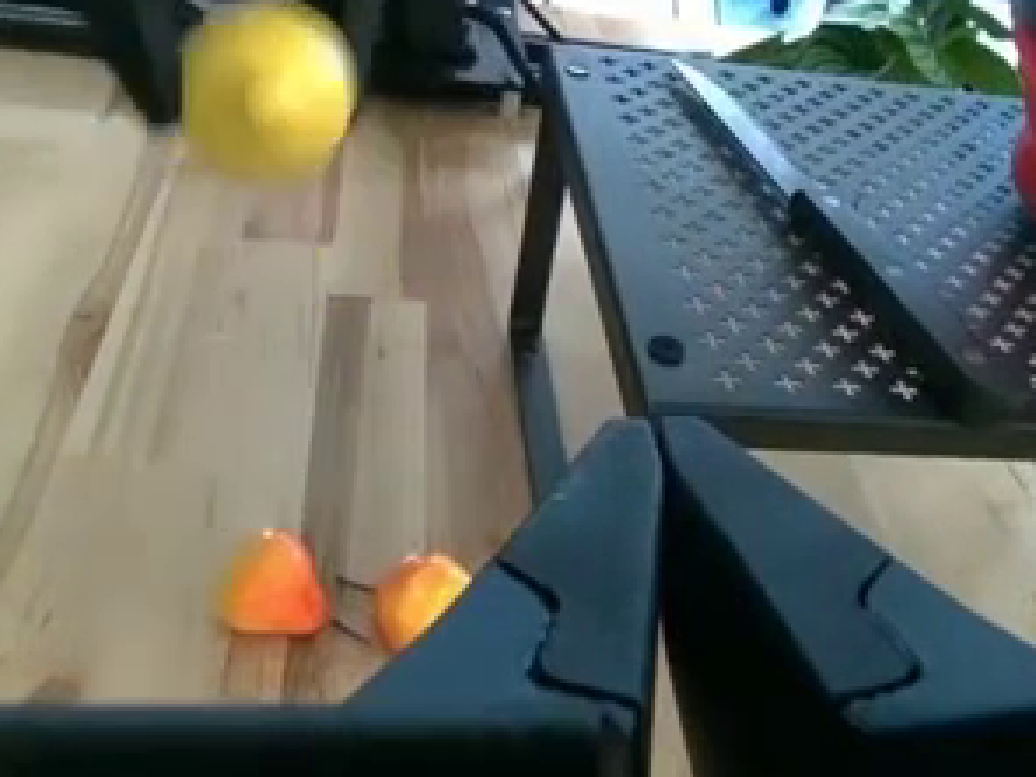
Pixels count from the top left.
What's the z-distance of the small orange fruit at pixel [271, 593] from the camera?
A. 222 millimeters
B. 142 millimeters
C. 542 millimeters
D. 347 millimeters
D

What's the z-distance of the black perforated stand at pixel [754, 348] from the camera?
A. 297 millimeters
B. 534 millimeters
A

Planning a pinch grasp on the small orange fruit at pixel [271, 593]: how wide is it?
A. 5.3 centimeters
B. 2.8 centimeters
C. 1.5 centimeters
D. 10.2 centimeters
B

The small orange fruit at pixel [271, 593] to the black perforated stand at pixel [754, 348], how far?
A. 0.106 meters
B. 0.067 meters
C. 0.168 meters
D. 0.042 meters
C

